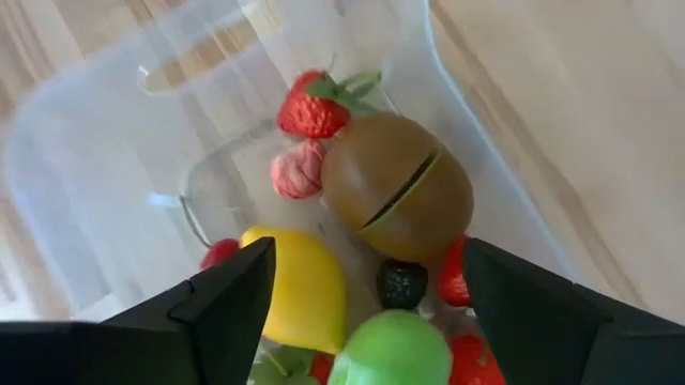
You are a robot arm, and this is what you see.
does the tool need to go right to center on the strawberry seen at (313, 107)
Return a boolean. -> false
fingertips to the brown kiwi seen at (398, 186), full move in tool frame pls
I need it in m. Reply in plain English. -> 0.009 m to the right, 0.016 m up and 0.021 m forward to reach the brown kiwi seen at (398, 186).
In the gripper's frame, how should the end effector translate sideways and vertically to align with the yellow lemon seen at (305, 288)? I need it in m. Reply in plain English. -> The sideways and vertical offset from the gripper's axis to the yellow lemon seen at (305, 288) is 0.026 m to the left and 0.025 m down.
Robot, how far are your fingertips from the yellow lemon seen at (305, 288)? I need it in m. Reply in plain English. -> My estimate: 0.040 m.
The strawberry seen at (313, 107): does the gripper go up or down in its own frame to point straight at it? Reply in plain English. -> In gripper coordinates, the vertical direction toward the strawberry seen at (313, 107) is up.
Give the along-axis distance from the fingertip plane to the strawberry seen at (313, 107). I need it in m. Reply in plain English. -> Estimated 0.055 m.
